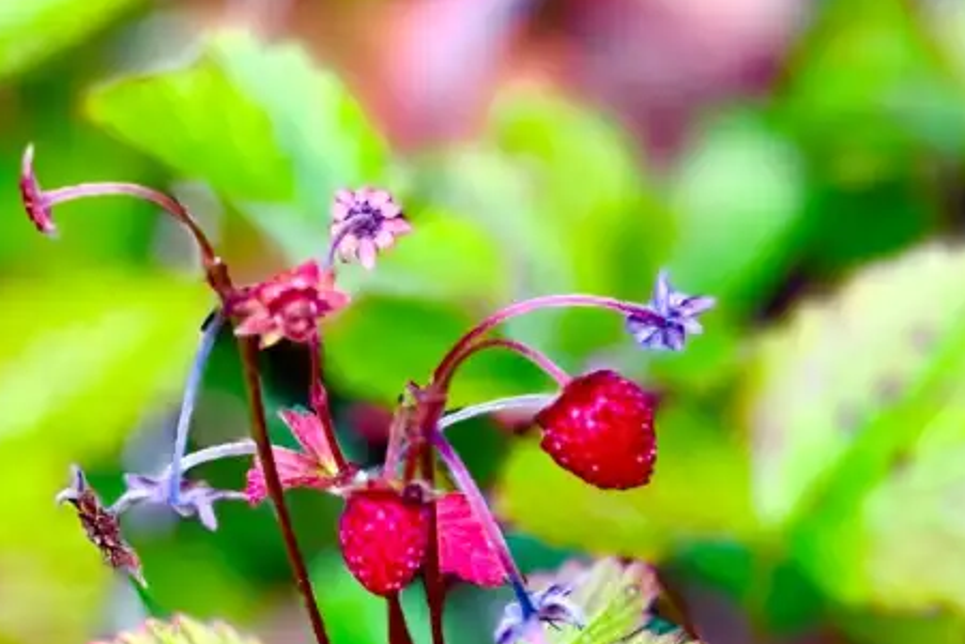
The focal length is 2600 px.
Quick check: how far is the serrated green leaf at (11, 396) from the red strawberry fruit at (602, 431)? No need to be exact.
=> 5 in
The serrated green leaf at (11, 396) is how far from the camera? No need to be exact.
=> 13 in
